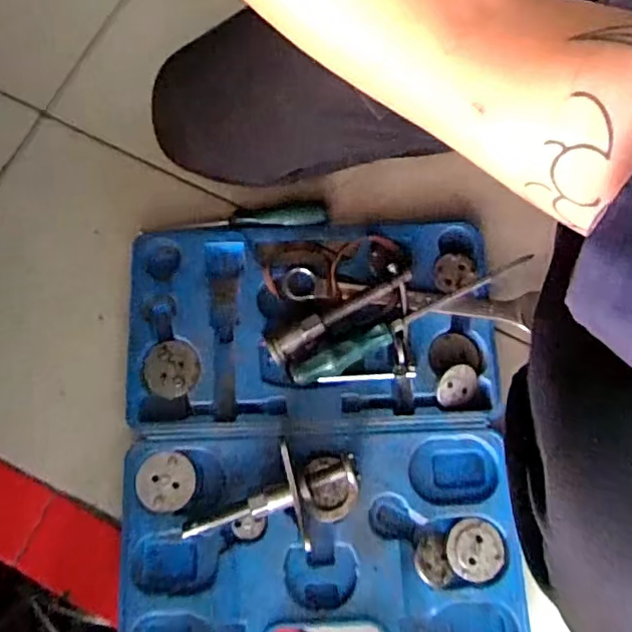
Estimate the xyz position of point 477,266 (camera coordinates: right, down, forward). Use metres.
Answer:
(0.152, -0.047, 0.571)

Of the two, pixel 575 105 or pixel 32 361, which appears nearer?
pixel 575 105

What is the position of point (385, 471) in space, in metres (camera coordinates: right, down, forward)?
(0.061, 0.137, 0.534)

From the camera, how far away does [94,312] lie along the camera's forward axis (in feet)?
1.952

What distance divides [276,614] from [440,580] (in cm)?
13.9

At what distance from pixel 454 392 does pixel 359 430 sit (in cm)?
9.4

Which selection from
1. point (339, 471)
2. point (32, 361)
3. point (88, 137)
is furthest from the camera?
point (88, 137)

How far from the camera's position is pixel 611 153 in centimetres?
18.5

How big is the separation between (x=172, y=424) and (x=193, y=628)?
16.8 cm

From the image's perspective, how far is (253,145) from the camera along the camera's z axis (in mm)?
538

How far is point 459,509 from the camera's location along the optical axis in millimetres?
526

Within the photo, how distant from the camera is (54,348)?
581 millimetres

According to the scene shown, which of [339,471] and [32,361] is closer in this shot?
[339,471]

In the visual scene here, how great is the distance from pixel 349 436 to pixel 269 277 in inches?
6.51

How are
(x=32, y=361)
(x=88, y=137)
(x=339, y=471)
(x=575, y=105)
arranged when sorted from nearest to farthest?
1. (x=575, y=105)
2. (x=339, y=471)
3. (x=32, y=361)
4. (x=88, y=137)

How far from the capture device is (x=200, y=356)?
0.568 meters

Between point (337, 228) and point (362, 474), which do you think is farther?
point (337, 228)

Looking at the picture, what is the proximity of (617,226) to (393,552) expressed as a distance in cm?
41.6

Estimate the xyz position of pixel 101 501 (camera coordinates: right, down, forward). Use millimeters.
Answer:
(-199, 171, 555)

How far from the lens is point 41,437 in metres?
0.560

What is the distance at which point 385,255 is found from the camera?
579mm

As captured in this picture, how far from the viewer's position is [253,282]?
568 mm

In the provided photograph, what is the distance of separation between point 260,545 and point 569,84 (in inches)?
17.52
